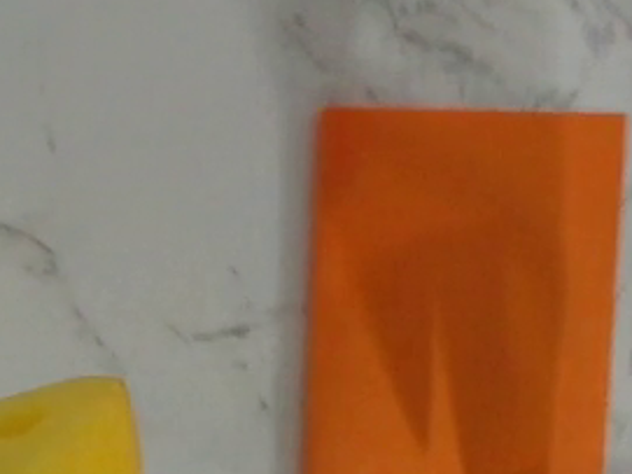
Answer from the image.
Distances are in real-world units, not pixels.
need distance the point at x=479, y=346 to the point at x=68, y=372 -> ~92 millimeters
Depth order question: does the point at x=232, y=414 come after the point at x=551, y=103 going away from the camera? True or false? -> false
Which is farther out, the point at x=271, y=225 or the point at x=479, y=346? -> the point at x=479, y=346
Please identify which of the point at x=68, y=372 and the point at x=537, y=159 is nearest the camera. -> the point at x=68, y=372
At what distance from the camera does the point at x=591, y=113 appear? -> ~215 millimeters
